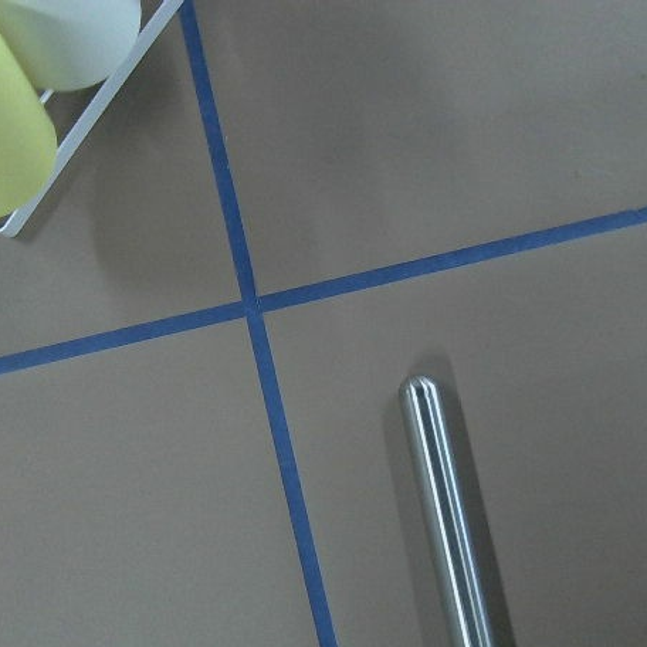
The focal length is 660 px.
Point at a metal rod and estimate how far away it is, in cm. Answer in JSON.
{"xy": [422, 405], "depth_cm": 36.8}
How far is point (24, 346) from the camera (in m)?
0.385
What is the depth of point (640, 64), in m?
0.395
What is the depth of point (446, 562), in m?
0.363
